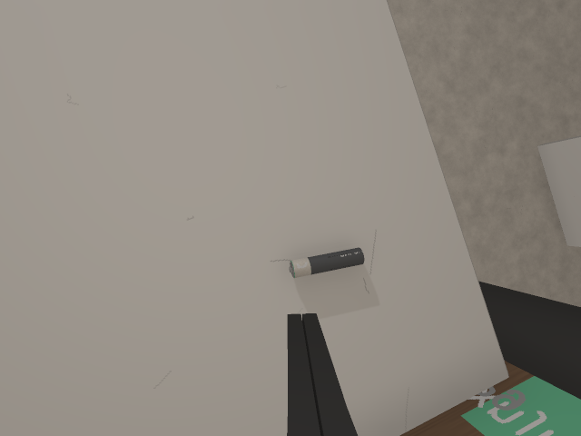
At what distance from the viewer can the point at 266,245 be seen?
205 millimetres

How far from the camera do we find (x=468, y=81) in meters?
1.289

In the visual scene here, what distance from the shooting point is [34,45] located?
0.178 meters

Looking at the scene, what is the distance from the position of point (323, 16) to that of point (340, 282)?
163 mm

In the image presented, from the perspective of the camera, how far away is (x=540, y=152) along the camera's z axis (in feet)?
4.420

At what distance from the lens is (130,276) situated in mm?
189

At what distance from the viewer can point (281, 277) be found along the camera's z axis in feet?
0.680

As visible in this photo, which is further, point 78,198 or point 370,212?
point 370,212

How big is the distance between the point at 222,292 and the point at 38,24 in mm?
174

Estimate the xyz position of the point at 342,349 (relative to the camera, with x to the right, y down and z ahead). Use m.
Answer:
(0.032, 0.082, 0.216)

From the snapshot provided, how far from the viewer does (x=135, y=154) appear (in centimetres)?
18.9

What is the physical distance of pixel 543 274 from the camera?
1367 mm

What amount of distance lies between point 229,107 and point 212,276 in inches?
3.89

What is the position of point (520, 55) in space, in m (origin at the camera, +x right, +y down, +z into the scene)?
(0.875, -0.616, 1.335)

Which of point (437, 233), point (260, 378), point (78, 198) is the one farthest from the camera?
point (437, 233)

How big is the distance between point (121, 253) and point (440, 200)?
0.200 metres
